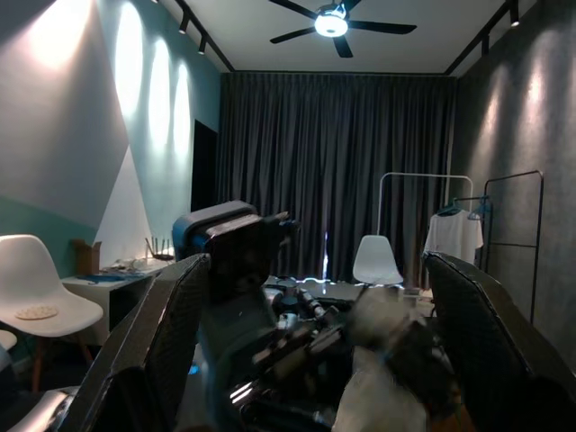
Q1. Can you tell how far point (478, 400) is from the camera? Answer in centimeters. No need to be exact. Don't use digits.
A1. eight centimetres

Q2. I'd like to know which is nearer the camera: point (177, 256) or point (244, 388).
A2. point (244, 388)

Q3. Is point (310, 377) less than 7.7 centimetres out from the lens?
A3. no

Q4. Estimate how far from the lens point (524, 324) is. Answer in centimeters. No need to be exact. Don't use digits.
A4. seven centimetres

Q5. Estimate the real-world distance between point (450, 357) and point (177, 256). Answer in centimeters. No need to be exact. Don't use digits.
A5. fifteen centimetres

